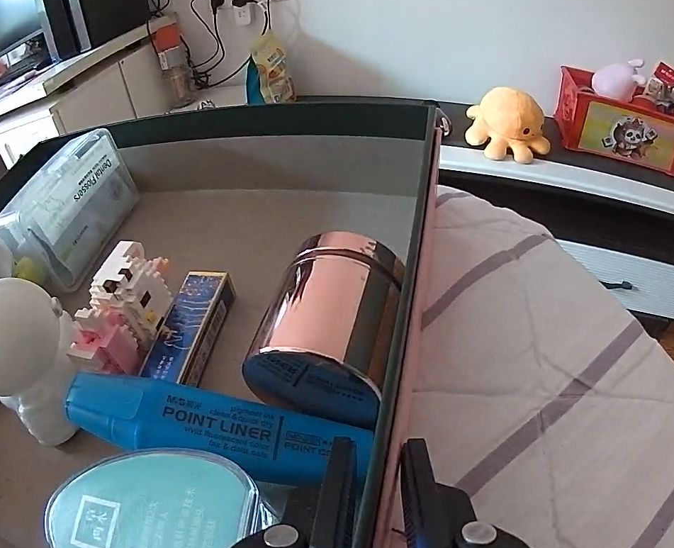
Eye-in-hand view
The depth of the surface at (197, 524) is nine centimetres.
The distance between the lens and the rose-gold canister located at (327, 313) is thirteen centimetres.
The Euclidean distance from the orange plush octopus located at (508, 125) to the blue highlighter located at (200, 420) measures ninety-one centimetres.
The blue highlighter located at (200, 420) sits twelve centimetres from the camera.
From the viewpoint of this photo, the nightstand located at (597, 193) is eighty centimetres away.
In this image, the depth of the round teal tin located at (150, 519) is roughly nine centimetres.
